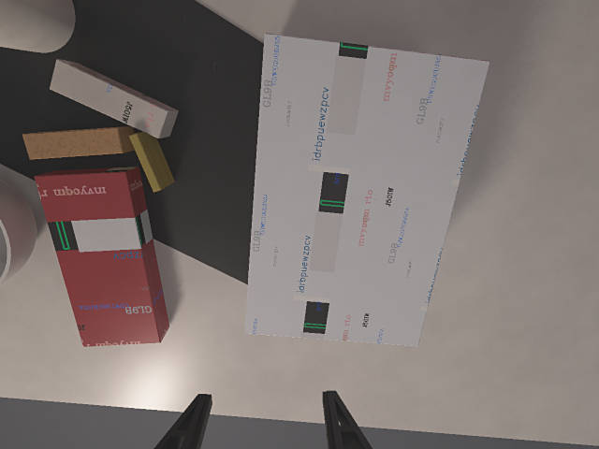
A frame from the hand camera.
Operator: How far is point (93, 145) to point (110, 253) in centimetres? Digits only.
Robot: 10.3
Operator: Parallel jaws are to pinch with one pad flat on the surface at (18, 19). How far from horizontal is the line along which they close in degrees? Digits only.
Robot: 2
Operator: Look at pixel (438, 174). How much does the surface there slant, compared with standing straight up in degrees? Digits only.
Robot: 90
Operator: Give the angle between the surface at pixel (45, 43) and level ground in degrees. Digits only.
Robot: 87
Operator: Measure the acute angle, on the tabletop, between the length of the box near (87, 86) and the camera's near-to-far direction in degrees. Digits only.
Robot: 60
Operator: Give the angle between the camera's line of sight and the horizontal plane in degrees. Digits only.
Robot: 72
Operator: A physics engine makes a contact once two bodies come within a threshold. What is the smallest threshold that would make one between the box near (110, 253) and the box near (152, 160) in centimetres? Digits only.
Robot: 2.0
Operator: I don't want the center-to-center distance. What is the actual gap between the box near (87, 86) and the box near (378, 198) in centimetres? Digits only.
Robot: 8.4
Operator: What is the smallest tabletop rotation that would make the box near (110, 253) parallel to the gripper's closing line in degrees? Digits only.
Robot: 88
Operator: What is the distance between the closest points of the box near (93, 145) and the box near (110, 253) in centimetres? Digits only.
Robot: 1.5
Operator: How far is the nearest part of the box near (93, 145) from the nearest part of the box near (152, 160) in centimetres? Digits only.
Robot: 1.1
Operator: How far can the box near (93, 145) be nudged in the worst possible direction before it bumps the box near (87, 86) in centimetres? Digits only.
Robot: 0.6
